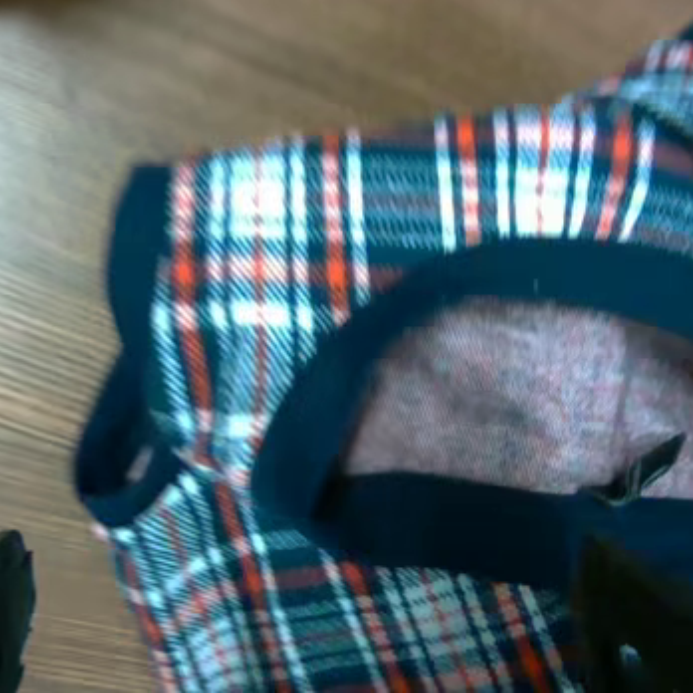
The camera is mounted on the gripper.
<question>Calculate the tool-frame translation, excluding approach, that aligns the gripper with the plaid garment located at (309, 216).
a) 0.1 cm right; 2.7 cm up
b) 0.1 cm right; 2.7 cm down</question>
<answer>a</answer>
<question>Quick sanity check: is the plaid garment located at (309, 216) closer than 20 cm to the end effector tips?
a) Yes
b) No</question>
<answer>a</answer>
